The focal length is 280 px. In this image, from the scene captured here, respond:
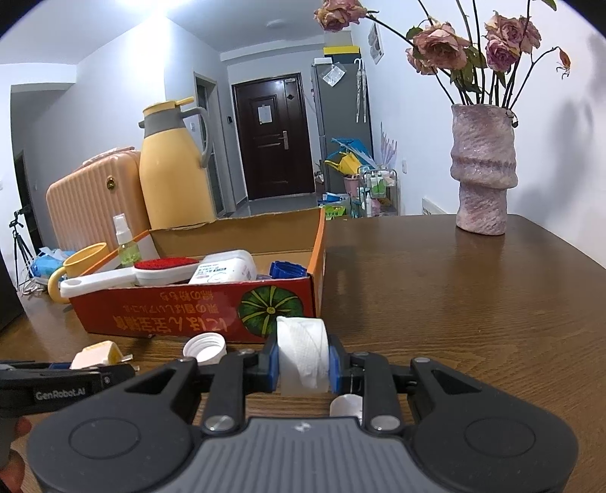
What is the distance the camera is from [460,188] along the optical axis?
0.466 m

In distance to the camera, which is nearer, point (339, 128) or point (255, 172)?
point (339, 128)

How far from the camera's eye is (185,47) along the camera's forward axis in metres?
2.343

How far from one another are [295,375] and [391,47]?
1997mm

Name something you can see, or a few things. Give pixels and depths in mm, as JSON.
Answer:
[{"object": "white tape roll", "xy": [302, 354], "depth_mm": 131}, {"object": "brush", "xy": [152, 271], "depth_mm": 307}]

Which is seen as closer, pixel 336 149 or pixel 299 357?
pixel 299 357

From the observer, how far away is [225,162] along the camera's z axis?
372.9 cm

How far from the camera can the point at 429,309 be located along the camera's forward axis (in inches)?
10.99

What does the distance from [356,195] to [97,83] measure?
125.96 inches

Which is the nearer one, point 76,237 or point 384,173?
point 76,237

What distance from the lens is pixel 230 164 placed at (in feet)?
12.778

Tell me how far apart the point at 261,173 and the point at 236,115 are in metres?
1.085

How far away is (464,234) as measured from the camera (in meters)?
0.458

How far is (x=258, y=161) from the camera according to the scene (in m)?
4.317

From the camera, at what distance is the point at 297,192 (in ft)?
14.778

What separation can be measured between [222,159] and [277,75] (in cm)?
167.0

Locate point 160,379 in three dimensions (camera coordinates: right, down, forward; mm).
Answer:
(-48, 36, 81)

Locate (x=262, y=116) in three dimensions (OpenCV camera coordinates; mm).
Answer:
(-659, -2494, 3985)
